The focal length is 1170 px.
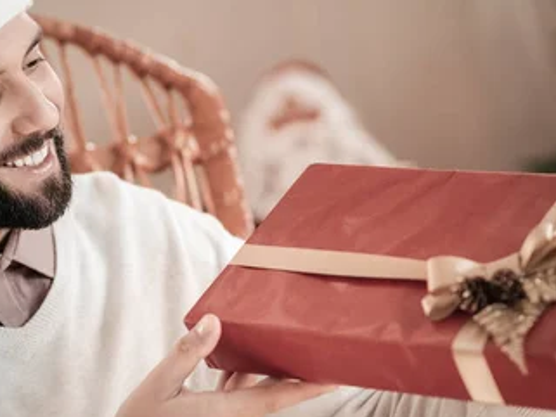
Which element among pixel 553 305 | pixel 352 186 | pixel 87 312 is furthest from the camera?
pixel 87 312

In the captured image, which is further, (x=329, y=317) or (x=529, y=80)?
(x=529, y=80)

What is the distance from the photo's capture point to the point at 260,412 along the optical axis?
101 centimetres

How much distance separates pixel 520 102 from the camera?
2781 millimetres

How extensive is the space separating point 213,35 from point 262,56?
0.40 ft

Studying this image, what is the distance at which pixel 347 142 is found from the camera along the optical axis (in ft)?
7.87

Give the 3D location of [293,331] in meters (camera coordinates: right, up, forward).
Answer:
(0.01, -0.10, 0.95)

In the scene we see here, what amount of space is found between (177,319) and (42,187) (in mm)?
243

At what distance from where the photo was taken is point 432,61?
9.12ft

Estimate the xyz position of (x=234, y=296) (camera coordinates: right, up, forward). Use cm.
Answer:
(-4, -8, 101)

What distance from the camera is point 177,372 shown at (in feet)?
3.23

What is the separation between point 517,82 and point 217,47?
0.70 meters

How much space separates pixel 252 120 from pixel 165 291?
1.17m

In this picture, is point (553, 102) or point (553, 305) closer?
point (553, 305)

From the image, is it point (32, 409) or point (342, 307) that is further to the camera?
point (32, 409)

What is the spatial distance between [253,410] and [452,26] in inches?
74.5

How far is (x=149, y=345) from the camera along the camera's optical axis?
1.31 meters

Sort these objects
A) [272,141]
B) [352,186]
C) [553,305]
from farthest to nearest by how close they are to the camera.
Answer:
1. [272,141]
2. [352,186]
3. [553,305]

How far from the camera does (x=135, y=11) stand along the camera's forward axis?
2.69 metres

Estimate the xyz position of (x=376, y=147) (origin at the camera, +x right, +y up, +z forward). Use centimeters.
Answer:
(20, 12, 243)

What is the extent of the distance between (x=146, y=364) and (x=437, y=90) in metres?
1.64

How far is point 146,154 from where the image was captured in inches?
62.9

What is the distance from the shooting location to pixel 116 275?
1329 mm
